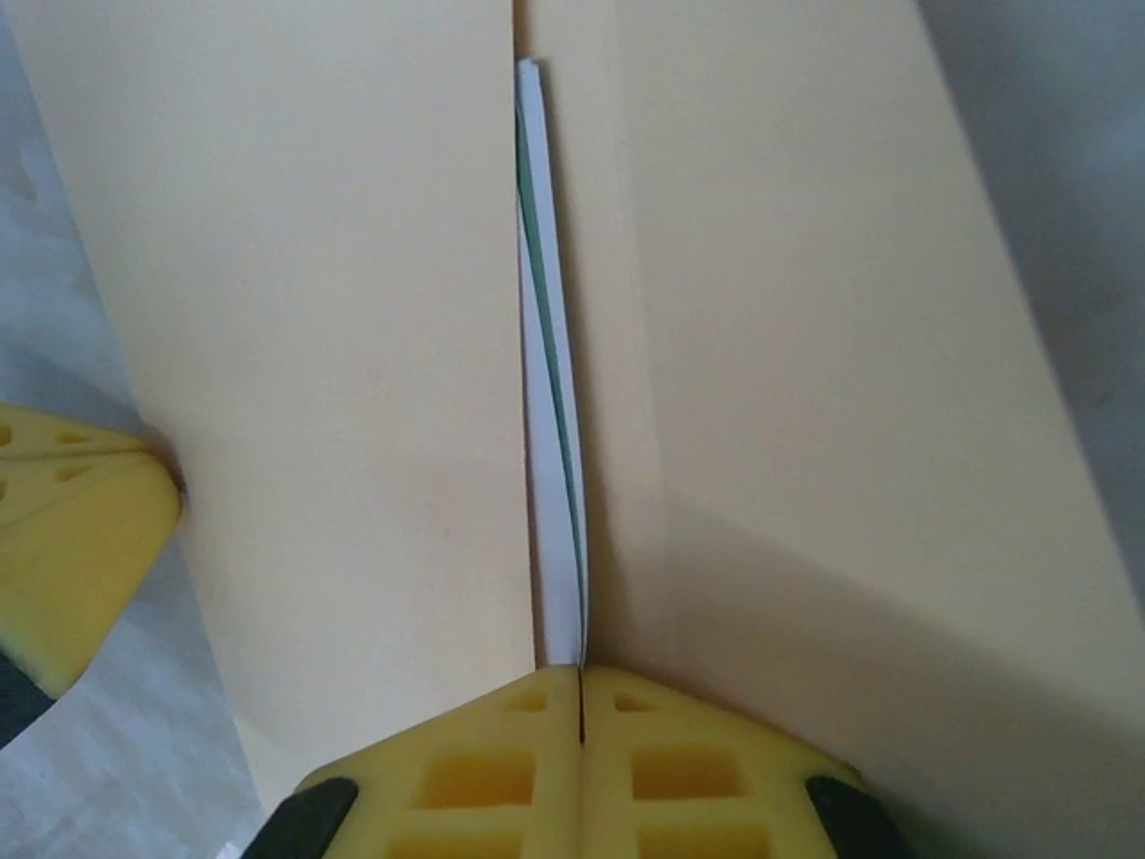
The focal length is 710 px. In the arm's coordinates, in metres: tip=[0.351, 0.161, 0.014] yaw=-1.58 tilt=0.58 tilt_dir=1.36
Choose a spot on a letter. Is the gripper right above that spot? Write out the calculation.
Letter: pixel (551, 357)
Where the gripper would land: (592, 686)
Error right in the picture ≈ -0.004 m
Error up in the picture ≈ 0.046 m
Picture right, in the arm's axes = (cos(yaw), sin(yaw)) = (cos(-1.58), sin(-1.58)) = (-0.009, -1.000)
Picture up, in the arm's axes = (-sin(yaw), cos(yaw)) = (1.000, -0.009)
Move = error right · picture right + error up · picture up = -0.004 · (-0.009, -1.000) + 0.046 · (1.000, -0.009) = (0.046, 0.004) m
Goal = tip + move = (0.351, 0.161) + (0.046, 0.004) = (0.397, 0.165) m
Length of the move = √(0.046² + 0.004²) = 0.046 m
Lined up (within 0.02 m)? 0.046 ≥ 0.02, so no
